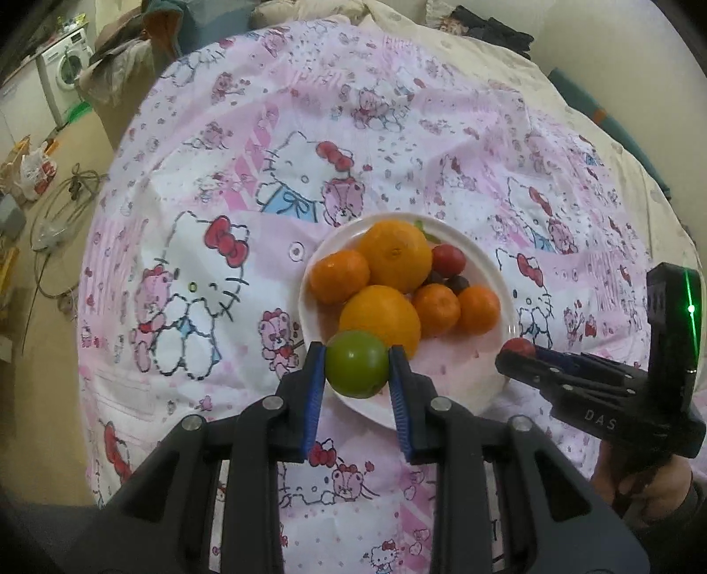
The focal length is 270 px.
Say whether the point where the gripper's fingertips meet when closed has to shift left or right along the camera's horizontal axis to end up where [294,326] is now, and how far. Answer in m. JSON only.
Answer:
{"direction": "left", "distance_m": 0.046}

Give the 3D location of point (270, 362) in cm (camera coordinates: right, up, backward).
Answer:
(-6.2, -5.8, -18.4)

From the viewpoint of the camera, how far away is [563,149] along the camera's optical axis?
47.4 cm

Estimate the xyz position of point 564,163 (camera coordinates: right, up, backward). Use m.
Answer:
(0.484, 0.278, -0.446)

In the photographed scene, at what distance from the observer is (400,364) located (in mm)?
102

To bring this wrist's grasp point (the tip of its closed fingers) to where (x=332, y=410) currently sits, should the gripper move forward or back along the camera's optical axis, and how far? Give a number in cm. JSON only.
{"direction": "forward", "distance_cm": 5.1}

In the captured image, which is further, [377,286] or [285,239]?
[285,239]

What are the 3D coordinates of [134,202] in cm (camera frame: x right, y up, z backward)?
(-23.6, 8.6, -21.0)

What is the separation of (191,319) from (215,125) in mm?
222

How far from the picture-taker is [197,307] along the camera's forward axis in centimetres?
18.0

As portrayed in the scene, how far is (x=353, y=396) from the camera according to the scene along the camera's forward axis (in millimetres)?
111

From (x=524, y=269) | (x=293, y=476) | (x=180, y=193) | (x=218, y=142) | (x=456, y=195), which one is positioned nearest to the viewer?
(x=293, y=476)

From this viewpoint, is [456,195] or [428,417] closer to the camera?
[428,417]

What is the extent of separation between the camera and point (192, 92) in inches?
9.11

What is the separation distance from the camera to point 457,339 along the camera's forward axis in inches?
9.17

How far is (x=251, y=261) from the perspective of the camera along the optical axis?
0.675 feet

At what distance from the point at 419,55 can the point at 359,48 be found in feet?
0.572

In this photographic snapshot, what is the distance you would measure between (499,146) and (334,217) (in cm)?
34.6

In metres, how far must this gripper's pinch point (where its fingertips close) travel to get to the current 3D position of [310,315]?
0.072

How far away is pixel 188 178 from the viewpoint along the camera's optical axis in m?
0.216

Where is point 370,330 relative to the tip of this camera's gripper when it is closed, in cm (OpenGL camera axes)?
(0.9, 0.5, -3.8)

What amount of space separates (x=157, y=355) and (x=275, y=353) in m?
0.091

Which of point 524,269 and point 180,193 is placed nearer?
point 180,193

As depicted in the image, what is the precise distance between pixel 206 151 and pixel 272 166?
0.079 m

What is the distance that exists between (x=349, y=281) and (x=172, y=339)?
5.34 inches

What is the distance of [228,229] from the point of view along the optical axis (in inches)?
8.16

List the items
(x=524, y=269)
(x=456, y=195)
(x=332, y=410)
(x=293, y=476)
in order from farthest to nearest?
(x=456, y=195) → (x=524, y=269) → (x=332, y=410) → (x=293, y=476)
